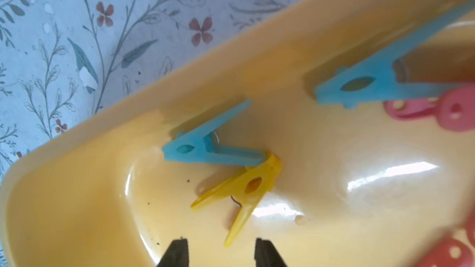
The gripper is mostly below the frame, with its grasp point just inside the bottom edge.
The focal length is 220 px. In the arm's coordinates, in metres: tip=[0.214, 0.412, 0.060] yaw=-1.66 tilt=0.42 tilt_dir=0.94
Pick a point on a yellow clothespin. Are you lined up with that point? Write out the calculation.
Yellow clothespin: at (253, 186)
Spot straight below the gripper: (243, 207)
Offset right in the picture: about 0.006 m
Offset up in the picture: about 0.017 m
Picture right, in the arm's axes = (cos(yaw), sin(yaw)) = (cos(-1.66), sin(-1.66)) = (-0.089, -0.996)
Picture up, in the arm's axes = (-sin(yaw), cos(yaw)) = (0.996, -0.089)
Move = offset right * picture right + offset up * picture up = 0.006 * (-0.089, -0.996) + 0.017 * (0.996, -0.089) = (0.016, -0.007) m
New position = tip + move = (0.214, 0.412) + (0.016, -0.007) = (0.230, 0.405) m
Distance to move = sqrt(0.016^2 + (-0.007)^2) = 0.017 m
Lined up (within 0.02 m)? 0.017 < 0.02, so yes
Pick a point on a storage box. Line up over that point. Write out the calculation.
Storage box: at (60, 209)
Spot straight below the gripper: (243, 207)
Offset right in the picture: about -0.091 m
Offset up in the picture: about 0.004 m
Picture right, in the arm's axes = (cos(yaw), sin(yaw)) = (cos(-1.66), sin(-1.66)) = (-0.089, -0.996)
Picture up, in the arm's axes = (-sin(yaw), cos(yaw)) = (0.996, -0.089)
Move = offset right * picture right + offset up * picture up = -0.091 * (-0.089, -0.996) + 0.004 * (0.996, -0.089) = (0.012, 0.090) m
New position = tip + move = (0.214, 0.412) + (0.012, 0.090) = (0.226, 0.502) m
Distance to move = sqrt(0.012^2 + 0.090^2) = 0.091 m
Lined up before the move (within 0.02 m)? 0.091 >= 0.02, so no
